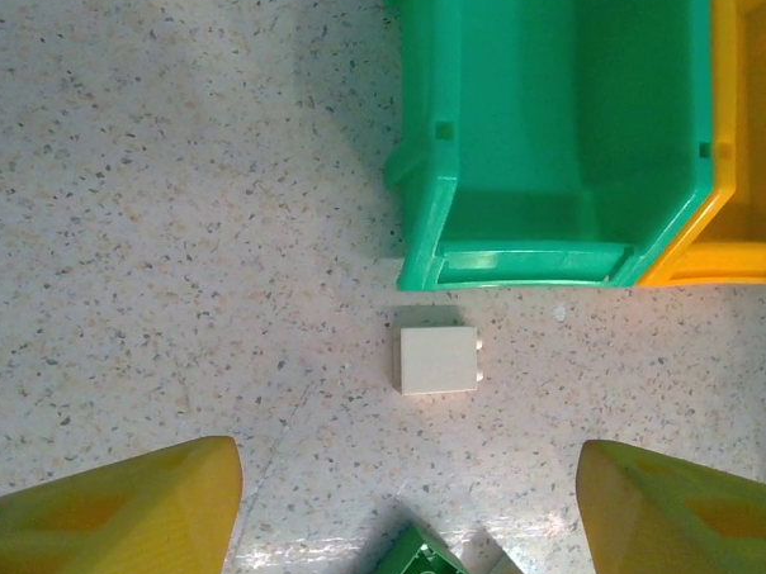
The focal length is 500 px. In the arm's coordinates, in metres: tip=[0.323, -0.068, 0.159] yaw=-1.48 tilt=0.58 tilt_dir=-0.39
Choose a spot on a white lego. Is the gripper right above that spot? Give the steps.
White lego: pixel (435, 357)
Spot straight below the gripper: (317, 367)
Error right in the picture ≈ 0.054 m
Error up in the picture ≈ 0.005 m
Picture right, in the arm's axes = (cos(yaw), sin(yaw)) = (cos(-1.48), sin(-1.48)) = (0.091, -0.996)
Picture up, in the arm's axes = (-sin(yaw), cos(yaw)) = (0.996, 0.091)
Move = error right * picture right + error up * picture up = 0.054 * (0.091, -0.996) + 0.005 * (0.996, 0.091) = (0.010, -0.053) m
Goal = tip + move = (0.323, -0.068) + (0.010, -0.053) = (0.333, -0.121) m
Distance to move = sqrt(0.010^2 + (-0.053)^2) = 0.054 m
Lined up (within 0.02 m)? 0.054 >= 0.02, so no
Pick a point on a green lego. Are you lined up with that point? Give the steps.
Green lego: pixel (419, 563)
Spot straight below the gripper: (317, 367)
Error right in the picture ≈ 0.046 m
Error up in the picture ≈ -0.091 m
Picture right, in the arm's axes = (cos(yaw), sin(yaw)) = (cos(-1.48), sin(-1.48)) = (0.091, -0.996)
Picture up, in the arm's axes = (-sin(yaw), cos(yaw)) = (0.996, 0.091)
Move = error right * picture right + error up * picture up = 0.046 * (0.091, -0.996) + (-0.091) * (0.996, 0.091) = (-0.086, -0.054) m
Goal = tip + move = (0.323, -0.068) + (-0.086, -0.054) = (0.237, -0.122) m
Distance to move = sqrt((-0.086)^2 + (-0.054)^2) = 0.102 m
Lined up (within 0.02 m)? 0.102 >= 0.02, so no
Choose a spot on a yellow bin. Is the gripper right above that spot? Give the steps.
Yellow bin: pixel (757, 50)
Spot straight below the gripper: (317, 367)
Error right in the picture ≈ 0.258 m
Error up in the picture ≈ 0.184 m
Picture right, in the arm's axes = (cos(yaw), sin(yaw)) = (cos(-1.48), sin(-1.48)) = (0.091, -0.996)
Picture up, in the arm's axes = (-sin(yaw), cos(yaw)) = (0.996, 0.091)
Move = error right * picture right + error up * picture up = 0.258 * (0.091, -0.996) + 0.184 * (0.996, 0.091) = (0.207, -0.240) m
Goal = tip + move = (0.323, -0.068) + (0.207, -0.240) = (0.530, -0.308) m
Distance to move = sqrt(0.207^2 + (-0.240)^2) = 0.317 m
Lined up (within 0.02 m)? 0.317 >= 0.02, so no
